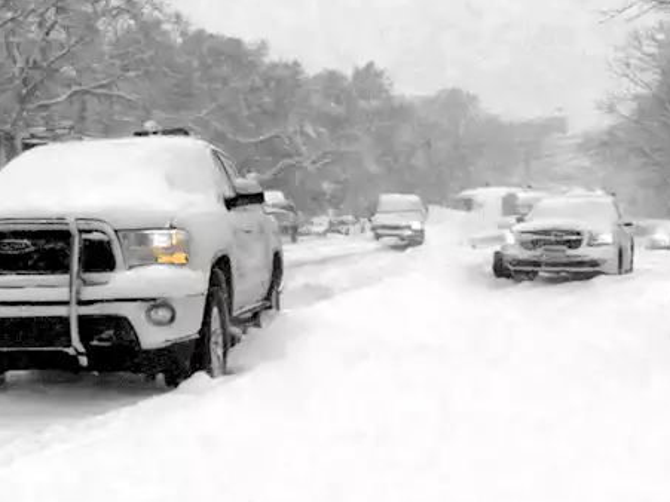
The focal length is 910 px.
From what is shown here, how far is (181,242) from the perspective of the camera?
6.03 metres

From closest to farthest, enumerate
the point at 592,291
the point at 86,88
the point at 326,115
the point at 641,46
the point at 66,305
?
1. the point at 66,305
2. the point at 592,291
3. the point at 86,88
4. the point at 641,46
5. the point at 326,115

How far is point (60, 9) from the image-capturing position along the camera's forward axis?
2851 centimetres

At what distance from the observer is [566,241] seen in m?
14.7

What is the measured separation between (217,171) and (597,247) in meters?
8.58

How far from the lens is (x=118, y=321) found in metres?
5.68

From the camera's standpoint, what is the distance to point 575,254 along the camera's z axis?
14.6 metres

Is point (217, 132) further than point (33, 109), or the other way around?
point (217, 132)

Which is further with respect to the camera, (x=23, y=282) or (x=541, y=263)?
(x=541, y=263)

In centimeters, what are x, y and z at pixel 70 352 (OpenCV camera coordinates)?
(-165, 64, 565)

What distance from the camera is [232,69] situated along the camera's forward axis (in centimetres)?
5451

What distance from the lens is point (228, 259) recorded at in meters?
7.02

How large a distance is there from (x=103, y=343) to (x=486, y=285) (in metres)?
9.72

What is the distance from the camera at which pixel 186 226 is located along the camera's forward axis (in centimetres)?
609

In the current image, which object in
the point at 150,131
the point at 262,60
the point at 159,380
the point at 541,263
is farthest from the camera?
the point at 262,60

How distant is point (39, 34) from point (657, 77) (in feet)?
102

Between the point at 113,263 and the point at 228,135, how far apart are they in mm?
46053

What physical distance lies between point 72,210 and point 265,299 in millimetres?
3115

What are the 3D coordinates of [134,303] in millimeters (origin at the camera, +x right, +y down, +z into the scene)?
(-1261, 332, 5704)

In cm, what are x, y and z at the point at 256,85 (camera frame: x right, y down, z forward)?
(-479, -1006, 5544)

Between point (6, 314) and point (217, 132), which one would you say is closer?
point (6, 314)

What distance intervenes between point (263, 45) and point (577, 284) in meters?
47.7

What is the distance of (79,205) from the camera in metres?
6.07
